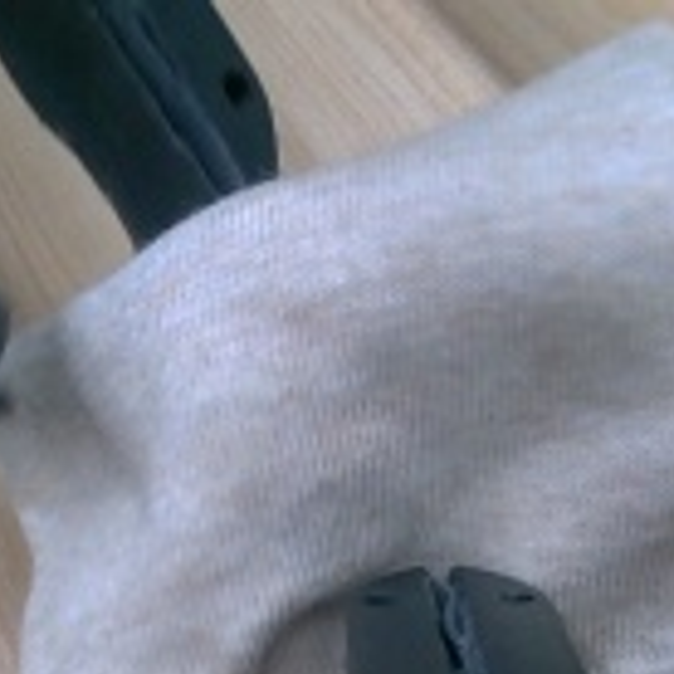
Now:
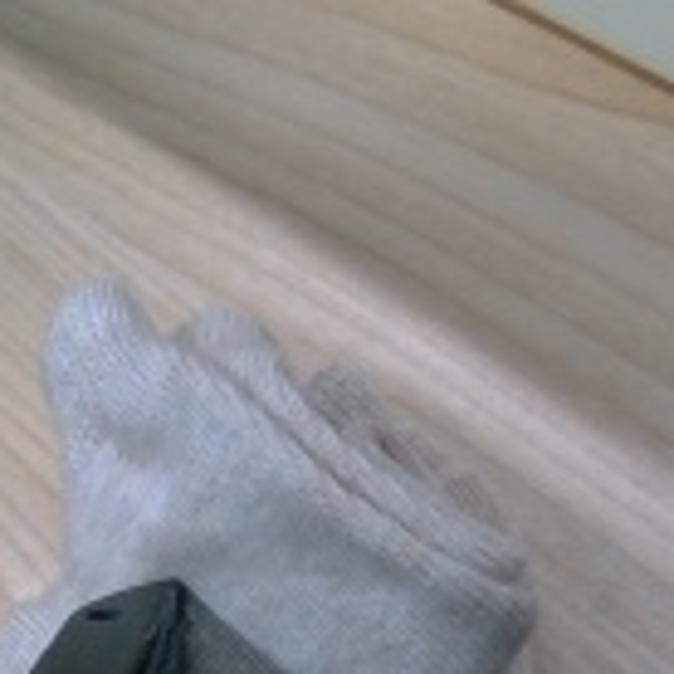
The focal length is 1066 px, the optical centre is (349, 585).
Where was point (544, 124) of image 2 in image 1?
out of view
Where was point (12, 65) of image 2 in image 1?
hidden
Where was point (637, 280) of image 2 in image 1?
out of view
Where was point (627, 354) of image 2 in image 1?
out of view
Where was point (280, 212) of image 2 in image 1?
out of view
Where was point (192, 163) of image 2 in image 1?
out of view
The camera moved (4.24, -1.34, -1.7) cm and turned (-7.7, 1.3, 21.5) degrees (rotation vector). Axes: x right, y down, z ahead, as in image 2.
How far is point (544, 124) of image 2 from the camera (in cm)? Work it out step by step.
Same point in image 1: out of view, so can't triangulate
Estimated depth ≈ 14.0 cm
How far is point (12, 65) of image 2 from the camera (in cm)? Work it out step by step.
Same point in image 1: hidden, so can't triangulate
Estimated depth ≈ 16.5 cm
